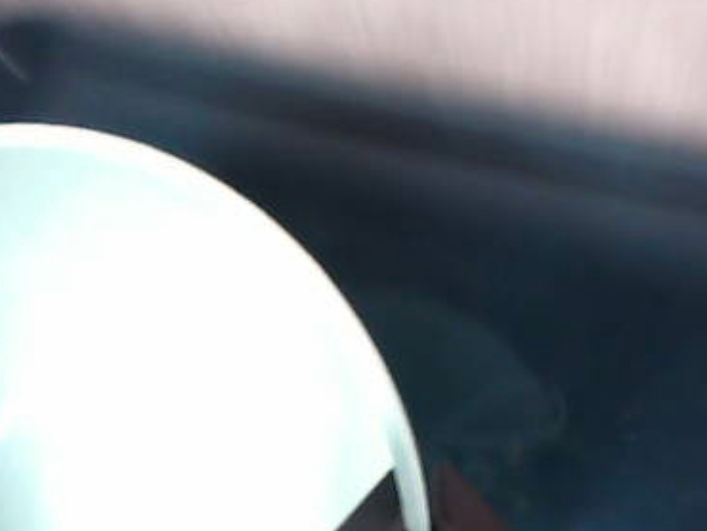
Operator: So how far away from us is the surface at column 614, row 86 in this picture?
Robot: roughly 184 mm
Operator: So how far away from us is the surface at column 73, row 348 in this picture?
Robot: roughly 163 mm
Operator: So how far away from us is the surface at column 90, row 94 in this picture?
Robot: roughly 224 mm
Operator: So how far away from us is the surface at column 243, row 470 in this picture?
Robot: roughly 158 mm
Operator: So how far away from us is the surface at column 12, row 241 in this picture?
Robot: roughly 147 mm
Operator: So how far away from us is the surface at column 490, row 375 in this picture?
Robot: roughly 182 mm
